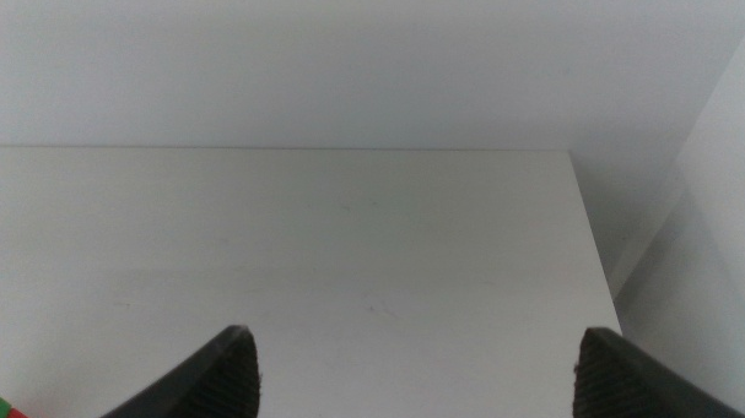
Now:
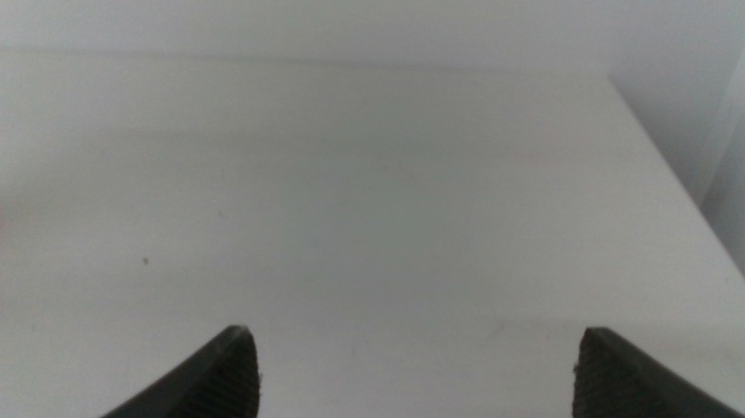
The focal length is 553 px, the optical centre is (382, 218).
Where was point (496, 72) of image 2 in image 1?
[467, 151]
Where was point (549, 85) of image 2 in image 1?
[514, 168]
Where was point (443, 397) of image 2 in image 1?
out of view
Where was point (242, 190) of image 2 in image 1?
hidden
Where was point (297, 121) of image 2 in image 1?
[291, 248]
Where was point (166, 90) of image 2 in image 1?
[167, 207]
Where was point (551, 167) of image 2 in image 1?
[510, 297]
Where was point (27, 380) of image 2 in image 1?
out of view
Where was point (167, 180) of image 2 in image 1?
[190, 345]
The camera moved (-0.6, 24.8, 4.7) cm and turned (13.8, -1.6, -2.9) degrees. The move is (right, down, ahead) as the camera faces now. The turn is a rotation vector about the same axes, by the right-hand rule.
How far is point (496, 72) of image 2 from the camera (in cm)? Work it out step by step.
Same point in image 1: (467, 151)
Lens distortion: small
With the camera's turn undone = (467, 151) rotated by (-13.8, 1.6, 2.9) degrees = (483, 290)
Disparity in y = 290 - 72 = 218 px
Pixels from centre = 290 - 218 = 72 px
Depth = (focal length * move down - pixels from centre * move ahead) / disparity = (553 * 24.8 - 72 * 4.7) / 218 = (13714.4 - 338.4) / 218 = 13376 / 218 = 61.4 cm
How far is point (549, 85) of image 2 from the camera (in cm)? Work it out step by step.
Same point in image 1: (514, 168)
Lens distortion: small
With the camera's turn undone = (514, 168) rotated by (-13.8, 1.6, 2.9) degrees = (531, 309)
Disparity in y = 309 - 85 = 224 px
Pixels from centre = 309 - 218 = 91 px
Depth = (focal length * move down - pixels from centre * move ahead) / disparity = (553 * 24.8 - 91 * 4.7) / 224 = (13714.4 - 427.7) / 224 = 13286.7 / 224 = 59.3 cm
